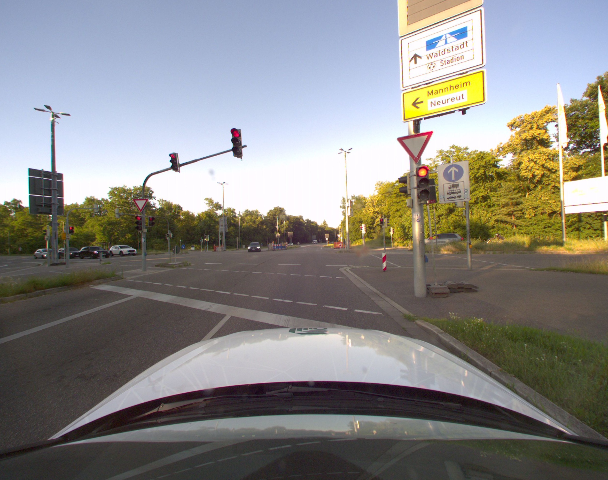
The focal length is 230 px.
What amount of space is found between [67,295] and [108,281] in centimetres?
261

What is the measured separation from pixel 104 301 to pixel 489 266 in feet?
47.2

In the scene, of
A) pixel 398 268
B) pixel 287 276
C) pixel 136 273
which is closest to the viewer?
pixel 287 276

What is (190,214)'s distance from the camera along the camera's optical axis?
231ft

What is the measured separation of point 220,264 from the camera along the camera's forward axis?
52.5ft

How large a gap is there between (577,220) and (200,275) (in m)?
44.4

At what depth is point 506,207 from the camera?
1398 inches

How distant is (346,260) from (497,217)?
109 ft

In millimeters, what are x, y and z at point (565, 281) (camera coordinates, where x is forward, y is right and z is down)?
(6619, 7410, 1154)

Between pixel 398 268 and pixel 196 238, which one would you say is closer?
pixel 398 268

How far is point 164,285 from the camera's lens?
329 inches

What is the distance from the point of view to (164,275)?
11.2 m

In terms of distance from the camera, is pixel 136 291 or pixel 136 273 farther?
pixel 136 273

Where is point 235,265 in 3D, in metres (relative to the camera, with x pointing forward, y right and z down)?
(14.50, -4.19, 1.56)

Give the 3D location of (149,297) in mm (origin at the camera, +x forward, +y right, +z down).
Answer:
(6553, -4292, 1567)

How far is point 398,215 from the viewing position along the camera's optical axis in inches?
1950

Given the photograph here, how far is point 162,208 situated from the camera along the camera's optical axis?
244 ft

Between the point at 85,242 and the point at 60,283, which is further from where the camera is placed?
the point at 85,242

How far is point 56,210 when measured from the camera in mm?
22429

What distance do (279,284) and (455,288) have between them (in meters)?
5.10

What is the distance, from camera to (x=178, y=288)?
7806mm

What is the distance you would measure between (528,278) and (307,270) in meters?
7.84

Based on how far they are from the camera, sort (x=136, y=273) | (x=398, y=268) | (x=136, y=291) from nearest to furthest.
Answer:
(x=136, y=291) < (x=398, y=268) < (x=136, y=273)
